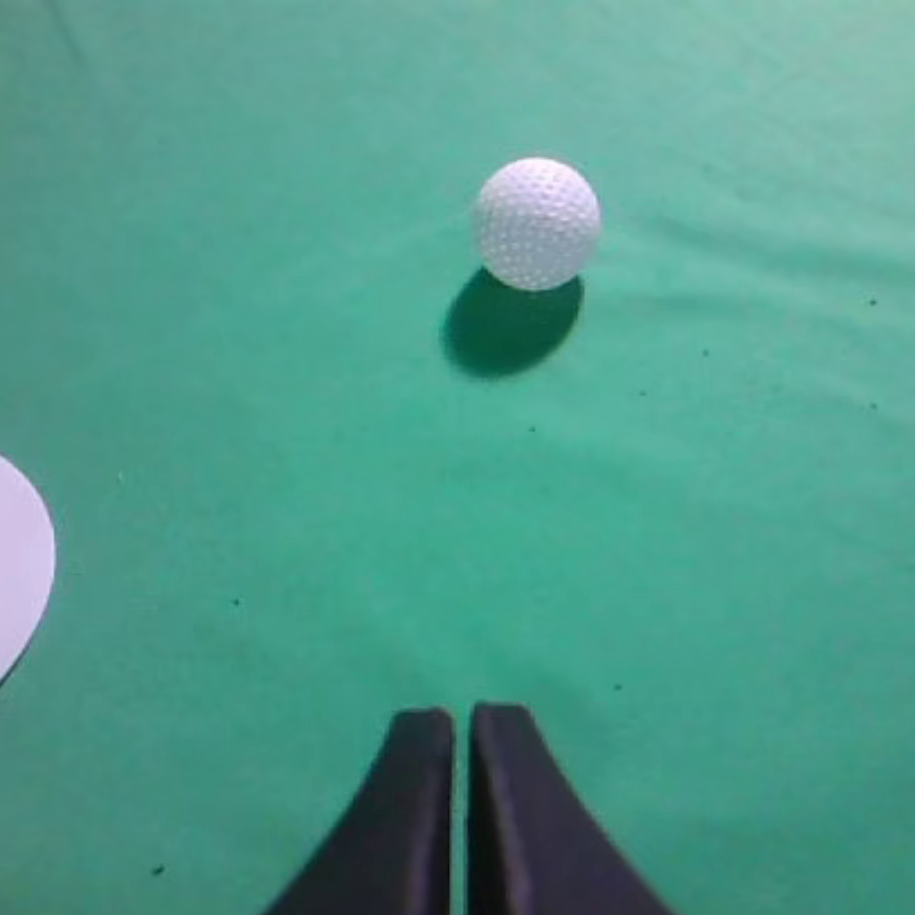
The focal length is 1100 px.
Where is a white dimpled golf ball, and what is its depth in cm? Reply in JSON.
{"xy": [538, 212], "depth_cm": 32.7}
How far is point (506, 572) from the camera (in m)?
0.297
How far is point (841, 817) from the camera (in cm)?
24.9
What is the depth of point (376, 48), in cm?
45.1
